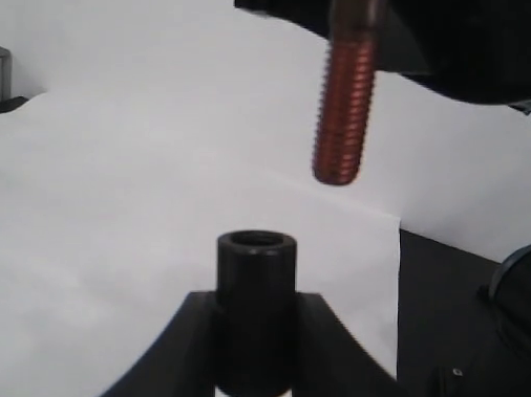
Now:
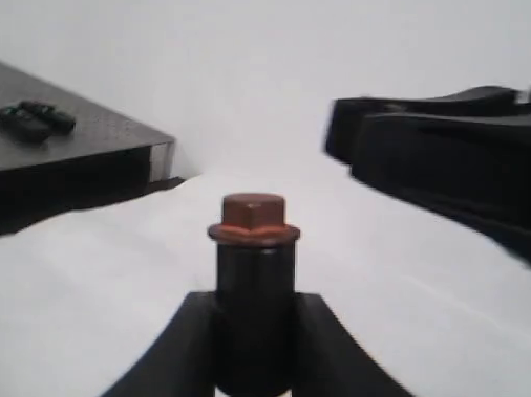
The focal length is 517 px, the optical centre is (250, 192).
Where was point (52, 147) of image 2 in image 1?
out of view
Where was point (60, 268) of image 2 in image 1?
out of view
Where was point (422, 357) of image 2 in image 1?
hidden
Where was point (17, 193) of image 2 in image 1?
out of view
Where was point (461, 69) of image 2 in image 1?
out of view
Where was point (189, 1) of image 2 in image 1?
out of view
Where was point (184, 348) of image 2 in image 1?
on the gripper
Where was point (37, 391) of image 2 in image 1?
out of view
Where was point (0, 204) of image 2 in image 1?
out of view
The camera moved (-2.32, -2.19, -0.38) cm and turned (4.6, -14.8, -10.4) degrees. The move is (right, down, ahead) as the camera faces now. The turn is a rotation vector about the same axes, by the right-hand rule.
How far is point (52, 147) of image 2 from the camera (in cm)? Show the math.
Match in image 1: out of view, so can't triangulate
Depth by eye ≈ 66.8 cm
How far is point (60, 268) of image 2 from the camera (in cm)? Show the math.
Match in image 1: out of view, so can't triangulate
Depth by eye ≈ 52.7 cm
